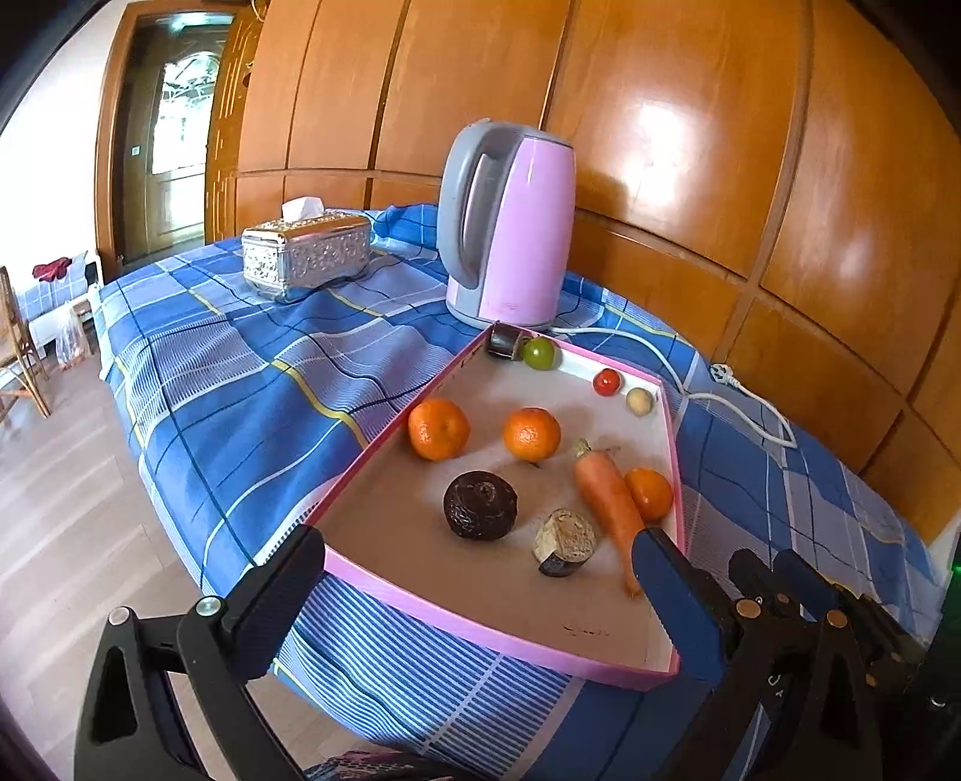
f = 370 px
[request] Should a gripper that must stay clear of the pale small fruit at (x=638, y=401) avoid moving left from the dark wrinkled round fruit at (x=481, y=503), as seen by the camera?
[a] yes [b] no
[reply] b
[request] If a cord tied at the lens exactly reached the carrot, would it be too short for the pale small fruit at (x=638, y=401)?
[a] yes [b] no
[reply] a
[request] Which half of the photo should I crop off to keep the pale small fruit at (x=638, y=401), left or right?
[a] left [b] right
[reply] a
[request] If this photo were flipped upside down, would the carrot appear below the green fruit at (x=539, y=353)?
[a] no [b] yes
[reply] a
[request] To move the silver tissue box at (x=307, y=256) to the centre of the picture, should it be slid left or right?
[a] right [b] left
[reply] a
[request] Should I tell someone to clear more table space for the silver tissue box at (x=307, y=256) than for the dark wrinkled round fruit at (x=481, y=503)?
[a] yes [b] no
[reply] a
